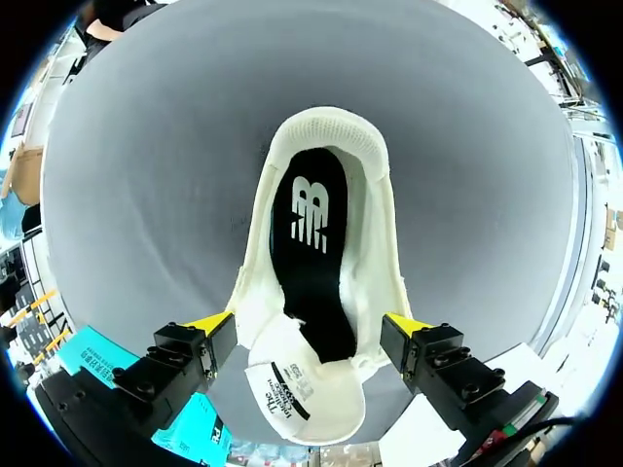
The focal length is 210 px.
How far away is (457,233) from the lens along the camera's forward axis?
190 millimetres

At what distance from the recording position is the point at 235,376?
241 mm

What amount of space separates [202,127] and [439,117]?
0.811 feet

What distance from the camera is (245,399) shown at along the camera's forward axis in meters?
0.26

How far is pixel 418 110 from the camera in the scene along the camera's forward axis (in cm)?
15.9

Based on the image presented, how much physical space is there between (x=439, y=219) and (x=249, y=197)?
0.635 ft

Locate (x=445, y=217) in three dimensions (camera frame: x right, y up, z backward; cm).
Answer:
(14.6, 2.2, -18.6)

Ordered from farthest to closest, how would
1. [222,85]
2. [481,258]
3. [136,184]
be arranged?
1. [481,258]
2. [136,184]
3. [222,85]

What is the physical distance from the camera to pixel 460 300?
8.32 inches

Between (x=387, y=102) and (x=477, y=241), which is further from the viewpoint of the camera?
(x=477, y=241)

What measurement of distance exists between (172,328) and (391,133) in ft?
0.71

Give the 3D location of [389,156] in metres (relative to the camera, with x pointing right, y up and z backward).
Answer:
(0.075, 0.077, -0.173)

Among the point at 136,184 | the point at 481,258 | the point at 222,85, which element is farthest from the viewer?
the point at 481,258

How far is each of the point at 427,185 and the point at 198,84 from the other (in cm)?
26.7

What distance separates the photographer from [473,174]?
0.570 ft

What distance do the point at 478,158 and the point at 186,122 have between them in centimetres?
33.1

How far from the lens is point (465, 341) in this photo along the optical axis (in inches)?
9.15

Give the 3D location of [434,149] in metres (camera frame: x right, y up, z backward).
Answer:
(0.128, 0.091, -0.169)

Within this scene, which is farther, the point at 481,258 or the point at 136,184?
the point at 481,258

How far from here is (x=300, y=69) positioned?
5.96 inches

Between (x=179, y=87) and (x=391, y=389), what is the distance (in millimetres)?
519

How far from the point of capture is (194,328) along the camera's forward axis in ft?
0.24
